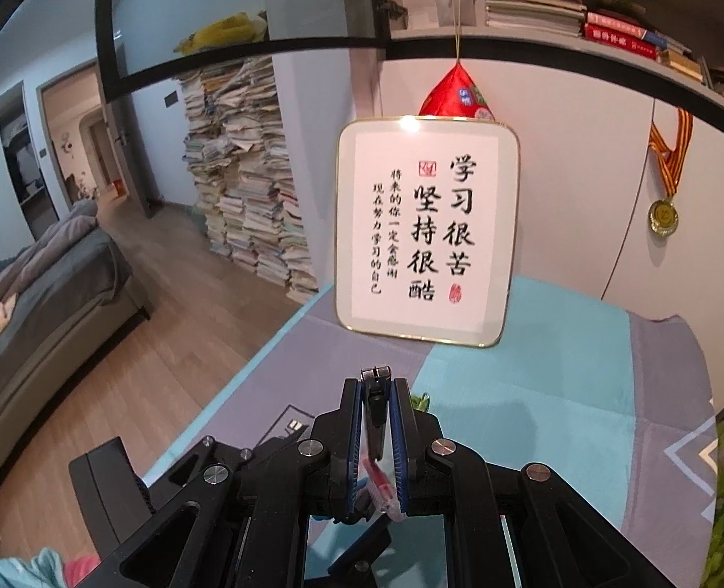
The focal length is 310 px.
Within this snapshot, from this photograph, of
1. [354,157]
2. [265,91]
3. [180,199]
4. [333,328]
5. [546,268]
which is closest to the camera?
[354,157]

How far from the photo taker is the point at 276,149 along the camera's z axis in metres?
0.850

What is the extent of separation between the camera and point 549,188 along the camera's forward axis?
46.0 cm

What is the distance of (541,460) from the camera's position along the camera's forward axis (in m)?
0.214

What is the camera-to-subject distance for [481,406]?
0.269m

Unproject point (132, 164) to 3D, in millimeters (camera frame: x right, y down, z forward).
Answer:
(-2407, -1379, 2377)

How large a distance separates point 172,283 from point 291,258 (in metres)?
0.844

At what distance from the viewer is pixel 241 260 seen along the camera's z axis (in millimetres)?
1452

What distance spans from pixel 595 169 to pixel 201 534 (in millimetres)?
606

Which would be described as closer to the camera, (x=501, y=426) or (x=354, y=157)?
(x=501, y=426)

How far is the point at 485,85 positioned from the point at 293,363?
1.742 feet

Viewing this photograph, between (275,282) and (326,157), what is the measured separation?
31.05 inches

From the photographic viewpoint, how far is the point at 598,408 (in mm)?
237

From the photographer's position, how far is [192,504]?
0.170ft

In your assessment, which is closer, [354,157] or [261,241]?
[354,157]

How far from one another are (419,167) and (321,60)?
0.426 meters

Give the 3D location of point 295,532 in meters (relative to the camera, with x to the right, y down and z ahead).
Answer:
(-0.014, 0.048, 0.048)

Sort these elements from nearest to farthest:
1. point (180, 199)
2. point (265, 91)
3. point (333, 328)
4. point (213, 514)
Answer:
1. point (213, 514)
2. point (333, 328)
3. point (265, 91)
4. point (180, 199)

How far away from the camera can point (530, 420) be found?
0.247 metres

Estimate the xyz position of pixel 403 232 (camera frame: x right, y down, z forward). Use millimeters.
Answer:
(43, -65, 317)

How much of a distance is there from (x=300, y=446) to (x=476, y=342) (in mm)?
283

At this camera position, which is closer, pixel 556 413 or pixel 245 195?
pixel 556 413

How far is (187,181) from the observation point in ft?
6.734
